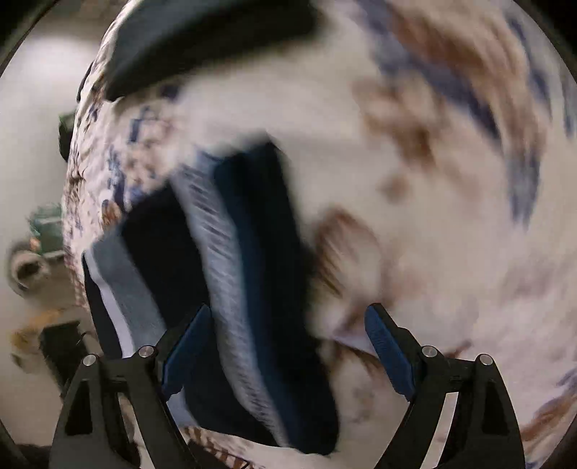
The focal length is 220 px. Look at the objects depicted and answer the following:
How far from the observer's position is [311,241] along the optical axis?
14.1cm

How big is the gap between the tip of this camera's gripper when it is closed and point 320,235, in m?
0.046

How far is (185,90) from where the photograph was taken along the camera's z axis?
169 mm

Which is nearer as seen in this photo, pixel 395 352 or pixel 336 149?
pixel 395 352

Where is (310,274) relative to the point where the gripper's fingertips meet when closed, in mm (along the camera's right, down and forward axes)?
(13, -16, 15)

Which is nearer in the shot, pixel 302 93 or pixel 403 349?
pixel 403 349

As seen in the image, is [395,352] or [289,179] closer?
[395,352]

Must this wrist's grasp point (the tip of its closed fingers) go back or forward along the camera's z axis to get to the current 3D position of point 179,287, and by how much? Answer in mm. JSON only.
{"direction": "forward", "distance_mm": 39}

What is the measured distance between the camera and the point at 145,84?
0.609 ft

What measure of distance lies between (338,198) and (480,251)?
96 millimetres

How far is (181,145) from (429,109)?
0.205 metres

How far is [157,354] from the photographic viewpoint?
0.064m

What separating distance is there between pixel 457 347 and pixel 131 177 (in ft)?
1.217

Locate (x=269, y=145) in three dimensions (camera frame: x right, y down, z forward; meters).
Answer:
(-0.013, -0.066, 0.142)

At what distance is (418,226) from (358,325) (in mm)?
74

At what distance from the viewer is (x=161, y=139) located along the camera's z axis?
192 millimetres

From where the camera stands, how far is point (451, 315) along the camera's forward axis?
0.107 m

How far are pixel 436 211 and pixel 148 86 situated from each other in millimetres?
336

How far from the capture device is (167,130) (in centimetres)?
18.6

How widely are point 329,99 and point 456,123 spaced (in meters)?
0.081

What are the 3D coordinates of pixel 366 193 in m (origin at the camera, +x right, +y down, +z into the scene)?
(0.045, -0.028, 0.122)

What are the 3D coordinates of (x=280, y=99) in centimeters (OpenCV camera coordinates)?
(-0.6, -10.0, 13.3)

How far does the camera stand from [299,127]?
0.432 ft

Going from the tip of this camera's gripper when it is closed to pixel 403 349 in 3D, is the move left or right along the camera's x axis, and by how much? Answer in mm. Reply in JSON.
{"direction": "right", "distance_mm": 42}

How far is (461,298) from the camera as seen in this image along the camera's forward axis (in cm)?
10.3
